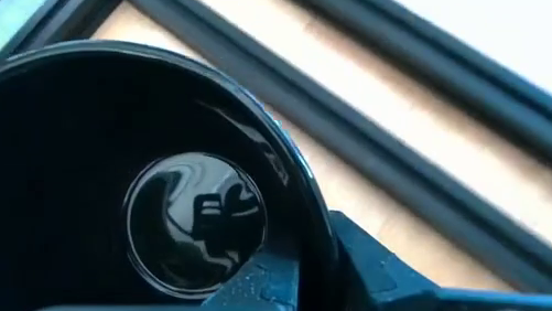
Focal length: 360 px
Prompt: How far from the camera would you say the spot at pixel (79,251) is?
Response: 13.0 centimeters

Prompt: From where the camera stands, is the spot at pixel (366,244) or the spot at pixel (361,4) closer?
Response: the spot at pixel (366,244)

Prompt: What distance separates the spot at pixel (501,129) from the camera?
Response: 16.6 centimeters

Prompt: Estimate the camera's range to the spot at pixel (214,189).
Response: 13.9 centimeters

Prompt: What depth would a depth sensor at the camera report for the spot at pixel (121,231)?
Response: 14.1 centimeters

